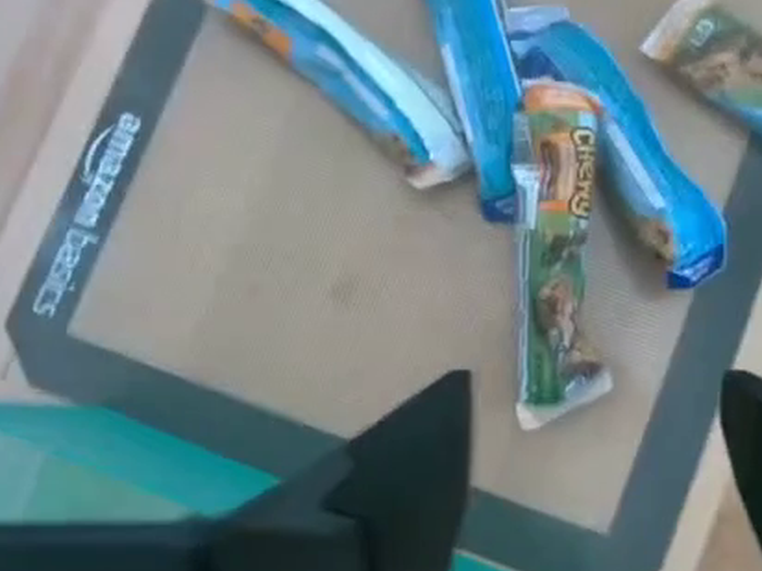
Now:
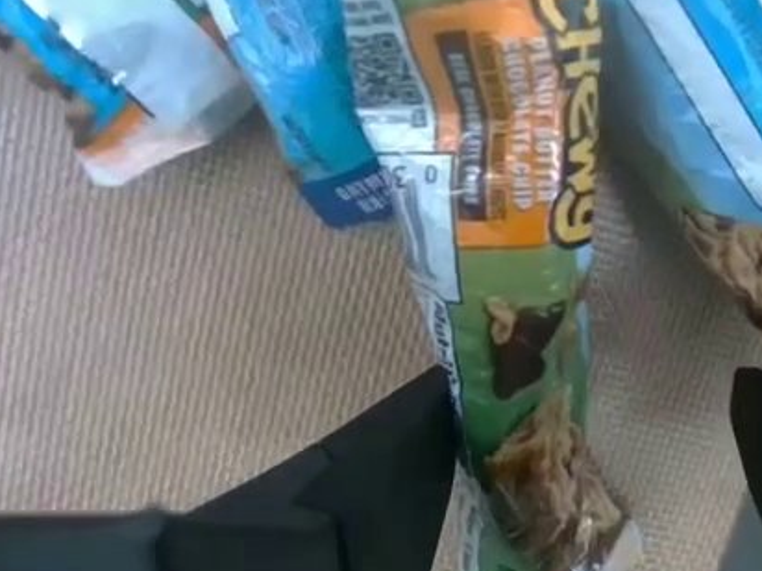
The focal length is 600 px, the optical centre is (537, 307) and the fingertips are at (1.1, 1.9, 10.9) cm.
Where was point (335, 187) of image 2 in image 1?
[496, 201]
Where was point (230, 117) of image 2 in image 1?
[460, 171]
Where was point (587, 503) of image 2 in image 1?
[578, 344]
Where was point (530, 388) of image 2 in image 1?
[555, 267]
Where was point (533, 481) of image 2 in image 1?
[555, 314]
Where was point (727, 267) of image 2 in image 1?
[646, 237]
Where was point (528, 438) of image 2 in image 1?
[553, 289]
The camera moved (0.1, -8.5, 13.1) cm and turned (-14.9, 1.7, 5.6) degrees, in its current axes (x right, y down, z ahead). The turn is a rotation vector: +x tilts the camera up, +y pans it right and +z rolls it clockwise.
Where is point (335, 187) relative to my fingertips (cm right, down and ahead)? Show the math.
Same point in image 1: (496, 201)
Lens distortion: small
With the camera's turn undone = (496, 201) rotated by (14.9, -1.7, -5.6) degrees = (455, 34)
Disparity in y = 34 - 187 = -153 px
Pixels from centre = 34 - 307 = -273 px
Depth = (focal length · move down - pixels from centre · move ahead) / disparity = (600 · (-8.5) - (-273) · 13.1) / (-153) = (-5100 - (-3576.3)) / (-153) = -1523.7 / (-153) = 10.0 cm
Right of the camera = (x - centre x) · depth / focal length = (335 - 537) · 10.0 / 600 = -3.4 cm
Down from the camera = (y - centre y) · depth / focal length = (187 - 307) · 10.0 / 600 = -2.0 cm
Offset = (right, down, depth) - fingertips = (-3.4, -2.0, 10.0) - (1.1, 1.9, 10.9) = (-4.5, -3.9, -0.9) cm
Between the fingers? no
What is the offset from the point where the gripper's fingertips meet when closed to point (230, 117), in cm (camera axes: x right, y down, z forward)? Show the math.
Same point in image 1: (460, 171)
Lens distortion: small
With the camera's turn undone = (460, 171) rotated by (14.9, -1.7, -5.6) degrees = (411, 2)
Disparity in x = 411 - 230 = 181 px
Pixels from centre = 411 - 537 = -126 px
Depth = (focal length · move right - pixels from centre · move ahead) / disparity = (600 · 0.1 - (-126) · 13.1) / 181 = (60 - (-1650.6)) / 181 = 1710.6 / 181 = 9.5 cm
Right of the camera = (x - centre x) · depth / focal length = (230 - 537) · 9.5 / 600 = -4.9 cm
Down from the camera = (y - centre y) · depth / focal length = (117 - 307) · 9.5 / 600 = -3.0 cm
Offset = (right, down, depth) - fingertips = (-4.9, -3.0, 9.5) - (1.1, 1.9, 10.9) = (-6.0, -4.9, -1.4) cm
Between the fingers? no
